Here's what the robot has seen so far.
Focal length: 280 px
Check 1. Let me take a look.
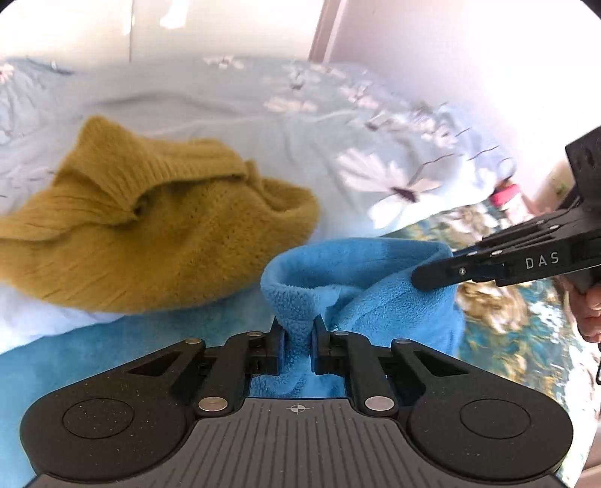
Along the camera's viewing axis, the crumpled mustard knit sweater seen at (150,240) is 253 millimetres out.
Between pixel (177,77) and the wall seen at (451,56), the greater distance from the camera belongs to the wall seen at (451,56).
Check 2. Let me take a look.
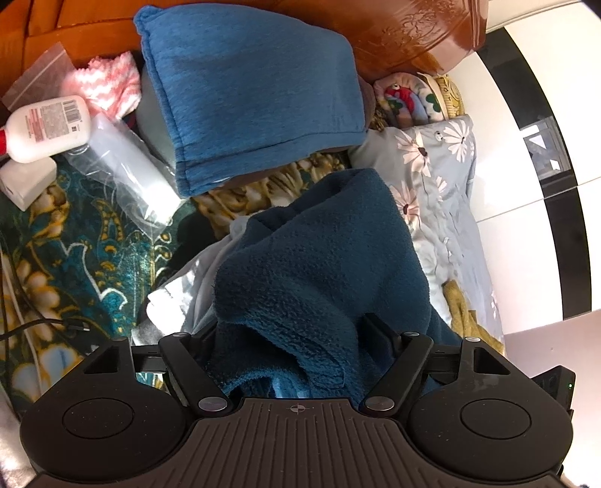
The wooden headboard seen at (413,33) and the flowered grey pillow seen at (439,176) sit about 456 millimetres from each other.
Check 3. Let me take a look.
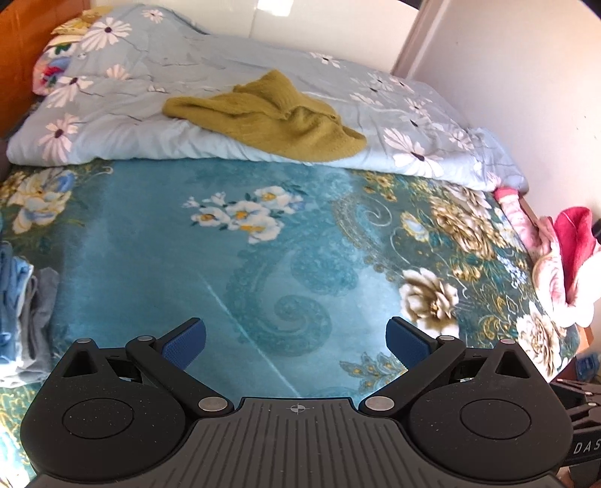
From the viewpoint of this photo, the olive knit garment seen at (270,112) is 566 millimetres away.
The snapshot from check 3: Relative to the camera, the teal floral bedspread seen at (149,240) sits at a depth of 435 millimetres.
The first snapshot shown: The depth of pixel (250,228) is 287 millimetres.
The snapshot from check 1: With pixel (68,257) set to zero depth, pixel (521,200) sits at 374 millimetres.
